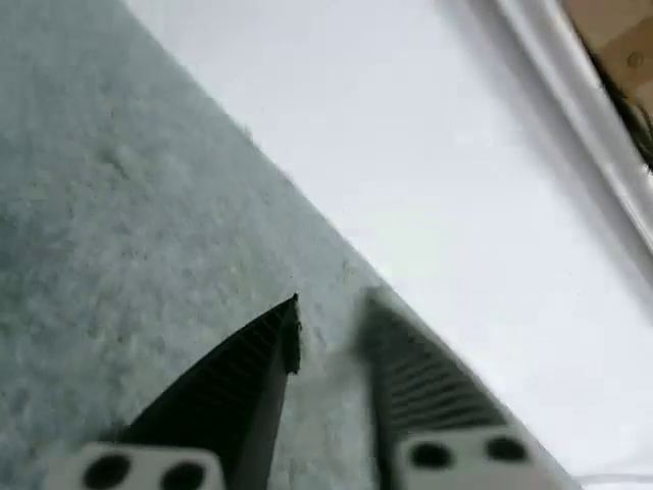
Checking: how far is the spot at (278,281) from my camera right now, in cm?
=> About 34.5 centimeters.
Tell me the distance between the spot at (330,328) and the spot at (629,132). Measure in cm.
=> Somewhere around 30.2 centimeters.
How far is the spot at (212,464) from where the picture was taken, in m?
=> Approximately 0.074 meters.
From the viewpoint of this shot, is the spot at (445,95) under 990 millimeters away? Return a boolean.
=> true
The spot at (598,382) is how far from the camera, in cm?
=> That's 56.5 centimeters.
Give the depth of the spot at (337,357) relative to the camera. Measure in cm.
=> The spot at (337,357) sits about 35.2 centimeters away.
